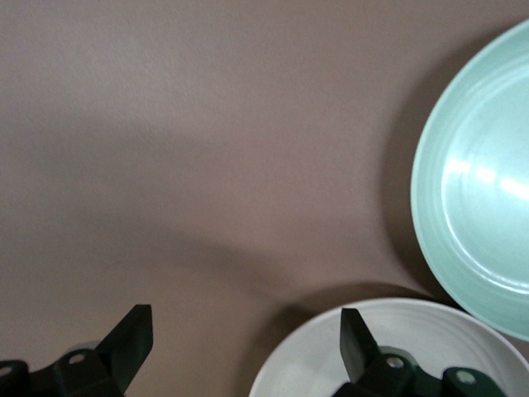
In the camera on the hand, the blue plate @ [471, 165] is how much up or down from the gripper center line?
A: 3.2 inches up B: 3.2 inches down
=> A
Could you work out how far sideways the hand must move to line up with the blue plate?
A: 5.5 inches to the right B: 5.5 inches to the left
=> A
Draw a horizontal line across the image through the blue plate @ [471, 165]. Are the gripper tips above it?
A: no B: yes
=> A
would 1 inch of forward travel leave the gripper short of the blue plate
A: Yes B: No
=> A
